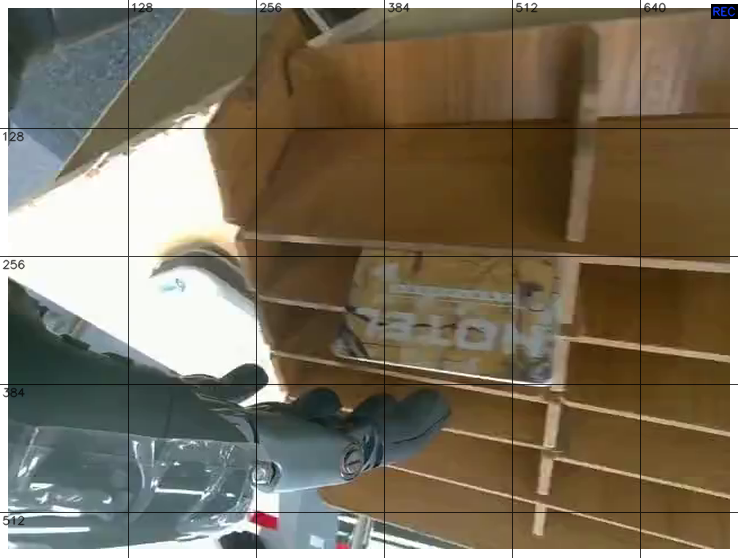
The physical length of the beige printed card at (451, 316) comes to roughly 5cm.
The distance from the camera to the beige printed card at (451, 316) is 12cm.
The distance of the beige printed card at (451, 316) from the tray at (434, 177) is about 5cm.
